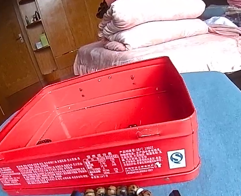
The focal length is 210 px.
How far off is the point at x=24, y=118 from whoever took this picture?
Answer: 0.307 m
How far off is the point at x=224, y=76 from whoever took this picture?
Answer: 0.410 m
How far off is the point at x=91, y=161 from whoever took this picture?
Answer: 0.177 m
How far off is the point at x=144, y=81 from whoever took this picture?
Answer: 0.378 m
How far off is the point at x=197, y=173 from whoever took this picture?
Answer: 0.178 m
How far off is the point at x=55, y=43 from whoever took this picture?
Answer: 3.252 m
